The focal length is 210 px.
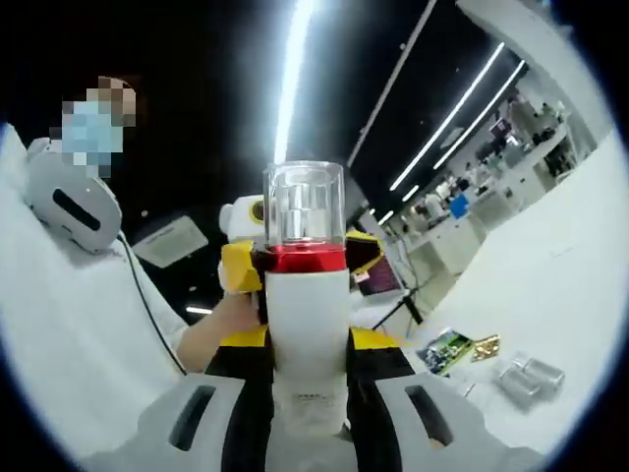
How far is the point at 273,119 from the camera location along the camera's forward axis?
202.7 cm

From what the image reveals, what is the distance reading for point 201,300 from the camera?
436.0 centimetres

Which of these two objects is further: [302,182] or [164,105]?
[164,105]

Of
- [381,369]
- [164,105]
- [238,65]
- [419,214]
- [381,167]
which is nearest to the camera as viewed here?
[381,369]

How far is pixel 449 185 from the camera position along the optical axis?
177.17 inches

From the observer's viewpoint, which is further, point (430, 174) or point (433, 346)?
point (430, 174)

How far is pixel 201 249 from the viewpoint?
312.4 centimetres

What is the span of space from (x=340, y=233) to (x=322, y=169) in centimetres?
2.9

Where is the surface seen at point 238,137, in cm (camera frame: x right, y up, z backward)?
(-79.2, 109.3, -199.8)

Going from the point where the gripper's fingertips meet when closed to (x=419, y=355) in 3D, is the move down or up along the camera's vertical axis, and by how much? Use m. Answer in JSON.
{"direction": "down", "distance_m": 0.261}

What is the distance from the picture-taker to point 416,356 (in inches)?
17.38

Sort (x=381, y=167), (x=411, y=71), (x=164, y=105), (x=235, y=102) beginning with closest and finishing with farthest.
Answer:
(x=164, y=105)
(x=235, y=102)
(x=411, y=71)
(x=381, y=167)

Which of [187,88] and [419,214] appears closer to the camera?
[187,88]

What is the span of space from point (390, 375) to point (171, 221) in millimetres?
2853

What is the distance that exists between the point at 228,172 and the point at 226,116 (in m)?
0.749

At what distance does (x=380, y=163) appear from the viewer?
4.180 m

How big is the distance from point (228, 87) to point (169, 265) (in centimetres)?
283.4

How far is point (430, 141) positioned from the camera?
402.7 centimetres

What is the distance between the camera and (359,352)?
0.252 feet

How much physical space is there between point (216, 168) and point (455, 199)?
3.121m

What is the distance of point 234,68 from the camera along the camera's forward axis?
4.310 feet

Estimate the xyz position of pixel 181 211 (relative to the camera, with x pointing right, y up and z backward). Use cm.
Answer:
(-163.8, 31.9, -226.4)

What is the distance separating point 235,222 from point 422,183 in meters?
5.850

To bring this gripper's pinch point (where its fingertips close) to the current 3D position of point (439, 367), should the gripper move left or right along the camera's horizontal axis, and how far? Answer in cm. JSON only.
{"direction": "right", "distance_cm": 27.2}

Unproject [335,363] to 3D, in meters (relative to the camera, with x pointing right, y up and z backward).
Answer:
(0.012, -0.061, -0.087)

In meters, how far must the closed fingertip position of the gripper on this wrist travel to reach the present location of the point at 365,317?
0.655

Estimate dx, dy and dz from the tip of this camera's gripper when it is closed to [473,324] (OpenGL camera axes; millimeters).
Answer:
(400, -165, -247)
